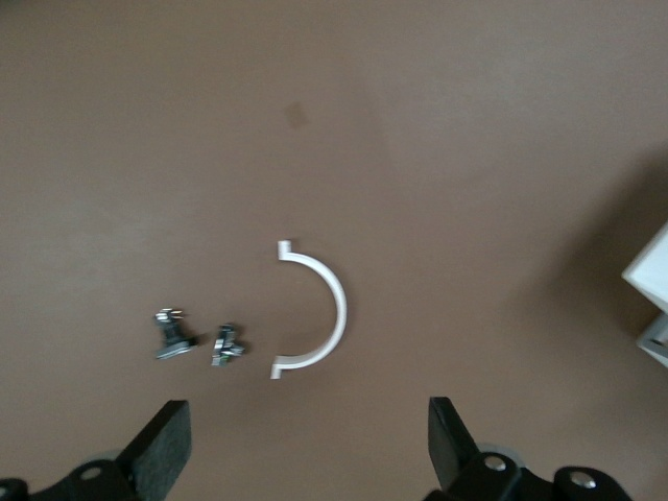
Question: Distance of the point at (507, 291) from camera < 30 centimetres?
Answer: Nope.

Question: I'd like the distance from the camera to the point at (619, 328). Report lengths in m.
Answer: About 0.560 metres from the camera.

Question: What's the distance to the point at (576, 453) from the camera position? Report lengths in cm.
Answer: Maybe 58.9 centimetres.

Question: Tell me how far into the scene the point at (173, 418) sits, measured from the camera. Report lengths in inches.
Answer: Estimated at 5.3 inches.

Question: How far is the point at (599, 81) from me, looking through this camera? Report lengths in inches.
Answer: 20.3 inches or so.

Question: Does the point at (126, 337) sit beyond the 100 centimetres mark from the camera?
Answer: Nope.

